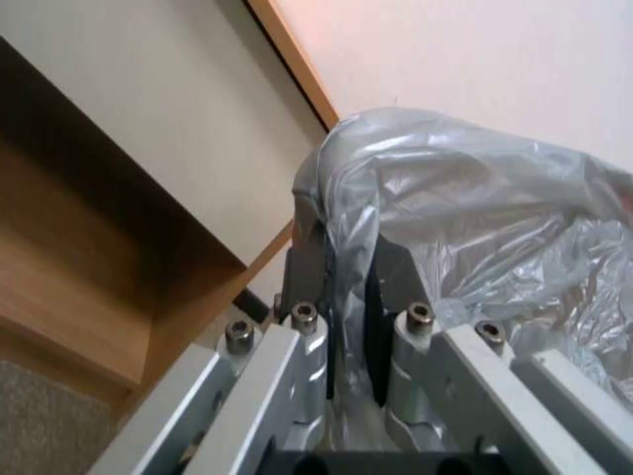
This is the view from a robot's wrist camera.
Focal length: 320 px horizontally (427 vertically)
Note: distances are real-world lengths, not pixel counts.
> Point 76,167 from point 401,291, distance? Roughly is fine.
Somewhere around 62 cm.
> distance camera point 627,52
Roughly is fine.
That's 71 cm.
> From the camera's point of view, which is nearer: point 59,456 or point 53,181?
Point 59,456, I think.
